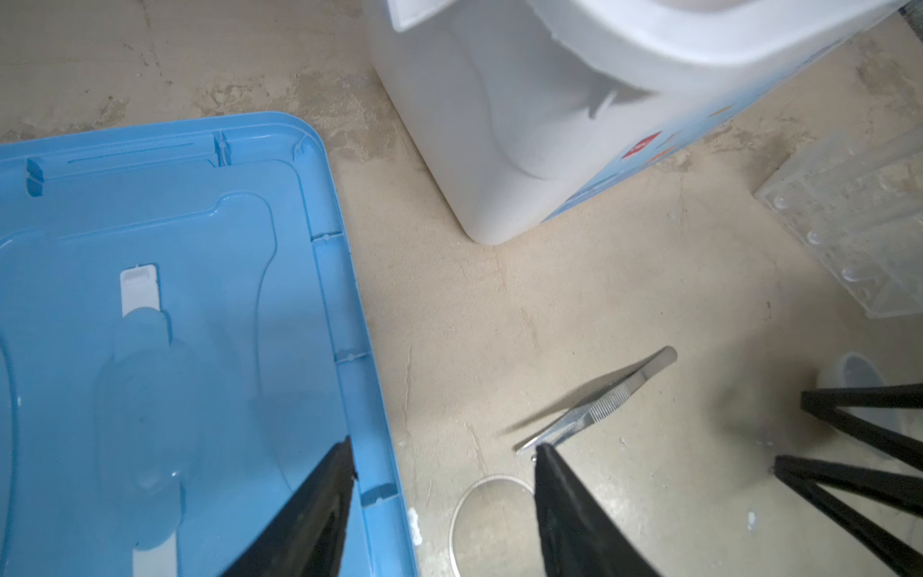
Input: To close the horizontal gap between the blue plastic lid at pixel (187, 367) and the gripper by moving only the gripper, should it be shifted right or left?
Output: Left.
Input: In which direction, left or right, would the blue plastic lid at pixel (187, 367) travel across the frame if it were brought toward the middle?
Output: Right.
